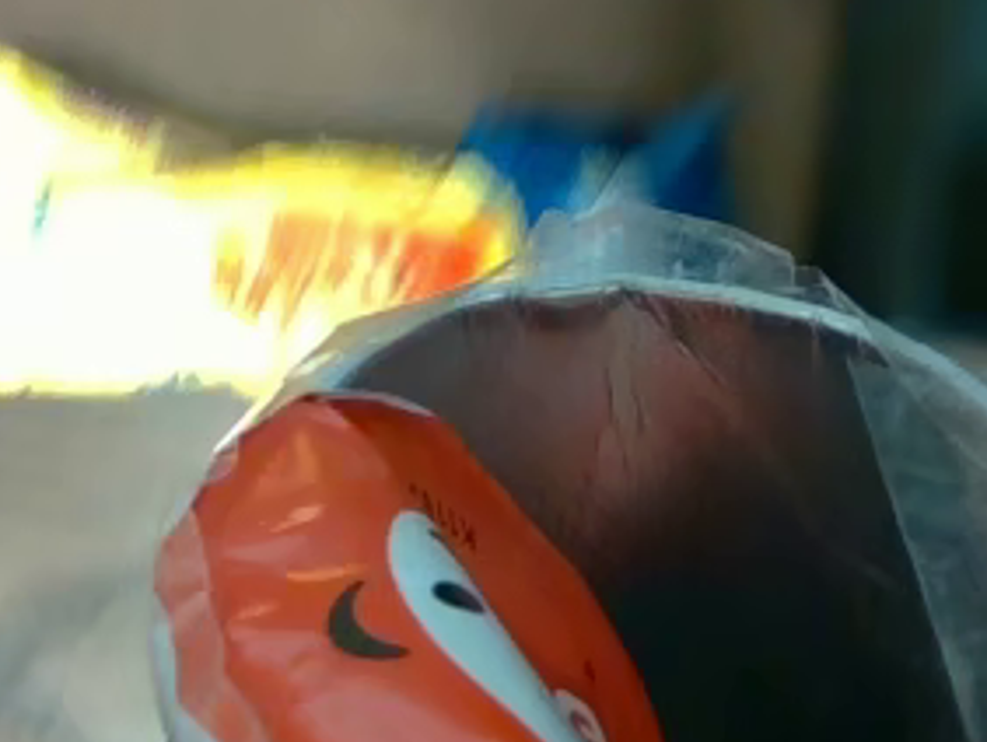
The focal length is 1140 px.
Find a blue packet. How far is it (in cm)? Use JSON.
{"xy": [572, 166], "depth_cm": 26.0}
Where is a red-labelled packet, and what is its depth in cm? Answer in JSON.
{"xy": [407, 680], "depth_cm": 6.4}
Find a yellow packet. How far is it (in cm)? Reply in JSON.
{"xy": [145, 267], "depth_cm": 23.2}
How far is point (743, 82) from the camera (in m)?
0.262
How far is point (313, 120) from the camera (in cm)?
25.9
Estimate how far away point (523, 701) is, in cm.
6.6
